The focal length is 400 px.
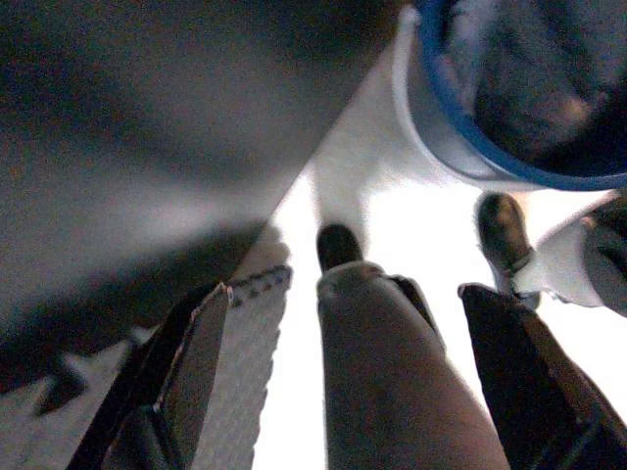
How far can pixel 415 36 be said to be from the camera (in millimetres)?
405

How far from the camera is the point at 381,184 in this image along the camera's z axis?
2.108ft

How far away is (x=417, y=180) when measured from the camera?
63.8cm

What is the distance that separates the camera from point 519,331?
0.083m

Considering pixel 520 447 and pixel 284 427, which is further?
pixel 284 427

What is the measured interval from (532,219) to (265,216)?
16.36 inches

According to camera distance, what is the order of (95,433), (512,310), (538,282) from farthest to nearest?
(538,282) > (512,310) > (95,433)

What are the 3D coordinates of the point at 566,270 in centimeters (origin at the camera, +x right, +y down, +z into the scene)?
(25.1, 3.7, 39.8)

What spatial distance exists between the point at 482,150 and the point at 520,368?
0.343m

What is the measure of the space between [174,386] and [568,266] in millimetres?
422

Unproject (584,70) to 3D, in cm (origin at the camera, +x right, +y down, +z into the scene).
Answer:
(30.2, -18.4, 44.7)

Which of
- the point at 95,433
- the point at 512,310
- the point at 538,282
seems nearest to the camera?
the point at 95,433

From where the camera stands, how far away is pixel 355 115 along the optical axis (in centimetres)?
62.1

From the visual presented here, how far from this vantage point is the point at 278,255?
64.5cm

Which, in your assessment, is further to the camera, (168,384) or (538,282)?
(538,282)

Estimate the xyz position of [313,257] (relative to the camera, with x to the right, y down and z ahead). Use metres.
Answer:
(-0.005, 0.037, 0.649)

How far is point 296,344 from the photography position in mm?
651

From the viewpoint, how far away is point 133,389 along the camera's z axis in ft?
0.227

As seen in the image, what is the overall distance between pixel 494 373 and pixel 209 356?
0.068 meters

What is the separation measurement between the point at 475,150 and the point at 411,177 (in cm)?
24.8

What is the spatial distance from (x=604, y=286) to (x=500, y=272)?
0.275 metres

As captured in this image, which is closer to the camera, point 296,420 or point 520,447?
point 520,447

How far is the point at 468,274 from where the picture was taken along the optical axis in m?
0.632
